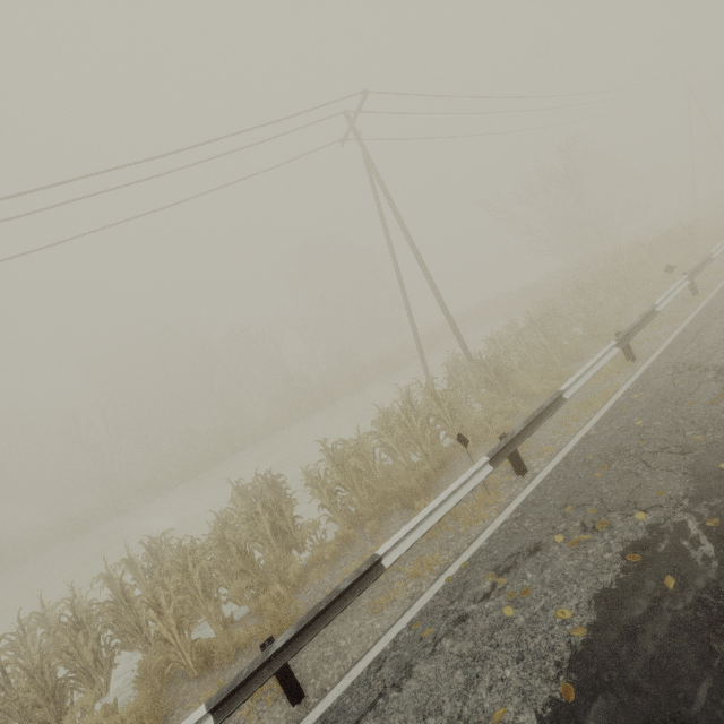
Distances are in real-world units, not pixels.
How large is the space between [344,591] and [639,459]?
469 centimetres

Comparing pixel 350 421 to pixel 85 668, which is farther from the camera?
pixel 350 421

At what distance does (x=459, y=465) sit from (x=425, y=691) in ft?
17.0

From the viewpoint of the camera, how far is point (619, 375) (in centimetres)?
893

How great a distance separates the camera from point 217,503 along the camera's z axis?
718 inches

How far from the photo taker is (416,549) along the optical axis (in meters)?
6.35

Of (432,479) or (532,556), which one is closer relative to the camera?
(532,556)

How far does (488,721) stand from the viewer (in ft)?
10.4

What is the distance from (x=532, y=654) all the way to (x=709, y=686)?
1325 mm

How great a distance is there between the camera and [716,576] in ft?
11.0

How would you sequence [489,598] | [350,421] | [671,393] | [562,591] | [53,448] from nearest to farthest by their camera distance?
[562,591] < [489,598] < [671,393] < [350,421] < [53,448]

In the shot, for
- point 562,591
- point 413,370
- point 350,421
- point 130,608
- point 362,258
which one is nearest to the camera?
point 562,591

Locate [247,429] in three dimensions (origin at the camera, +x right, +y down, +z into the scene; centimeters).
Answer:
(-949, 556, 2992)

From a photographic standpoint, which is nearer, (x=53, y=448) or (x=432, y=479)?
(x=432, y=479)

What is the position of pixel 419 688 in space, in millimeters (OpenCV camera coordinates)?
(597, 3411, 3783)

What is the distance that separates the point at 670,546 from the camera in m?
3.86

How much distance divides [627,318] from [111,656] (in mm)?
17757

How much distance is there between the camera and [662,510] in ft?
14.2

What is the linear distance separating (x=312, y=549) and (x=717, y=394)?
26.9 ft

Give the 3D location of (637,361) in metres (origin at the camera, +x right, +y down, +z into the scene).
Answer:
(6.94, -0.01, 9.12)

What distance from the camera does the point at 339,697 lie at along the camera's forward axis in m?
4.18
